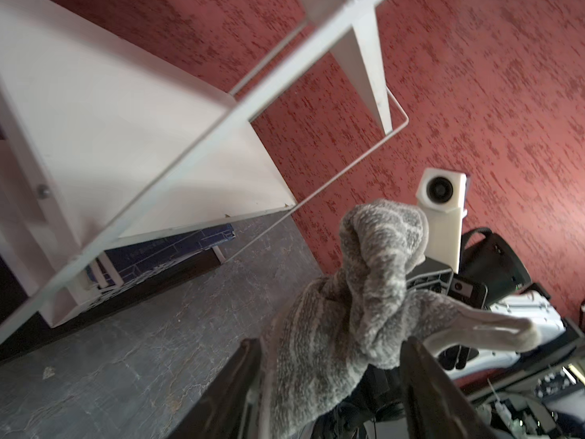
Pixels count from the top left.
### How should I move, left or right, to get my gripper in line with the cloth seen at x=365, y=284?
Right.

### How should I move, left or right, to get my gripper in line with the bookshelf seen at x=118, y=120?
Left.

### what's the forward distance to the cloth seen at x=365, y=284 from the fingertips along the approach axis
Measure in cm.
3.9 centimeters.

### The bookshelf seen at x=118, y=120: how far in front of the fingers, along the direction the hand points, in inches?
5.5 inches.

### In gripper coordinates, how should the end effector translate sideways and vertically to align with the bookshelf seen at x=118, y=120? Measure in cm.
Left: 15.8 centimeters / up: 4.7 centimeters.

